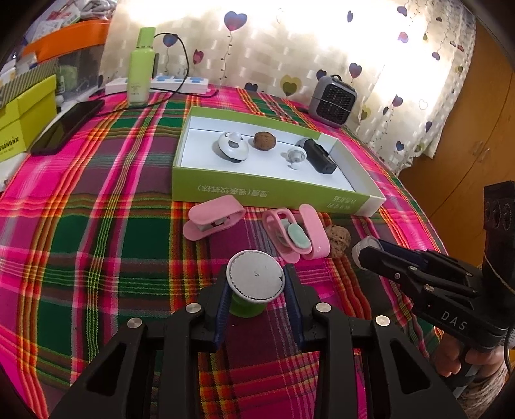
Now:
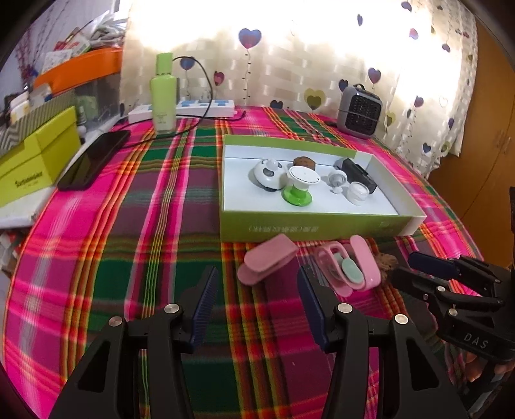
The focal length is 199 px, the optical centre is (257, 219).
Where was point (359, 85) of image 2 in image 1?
[336, 76]
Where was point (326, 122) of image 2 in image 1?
[298, 108]
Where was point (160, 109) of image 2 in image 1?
[135, 80]
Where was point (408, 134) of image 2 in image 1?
[382, 131]
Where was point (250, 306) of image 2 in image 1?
[193, 262]
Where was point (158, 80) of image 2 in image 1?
[137, 52]
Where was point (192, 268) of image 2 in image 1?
[142, 224]
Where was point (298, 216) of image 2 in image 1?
[246, 178]
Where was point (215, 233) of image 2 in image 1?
[167, 193]
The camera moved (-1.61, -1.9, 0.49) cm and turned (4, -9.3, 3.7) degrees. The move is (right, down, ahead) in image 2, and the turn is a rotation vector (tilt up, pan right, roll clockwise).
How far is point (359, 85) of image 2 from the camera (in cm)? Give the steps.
Same point in image 1: (336, 76)
Lens distortion: too large to triangulate
Estimated depth ~ 40.3 cm
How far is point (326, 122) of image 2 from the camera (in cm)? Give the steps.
Same point in image 1: (298, 108)
Lens distortion: too large to triangulate
Estimated depth ~ 48.7 cm
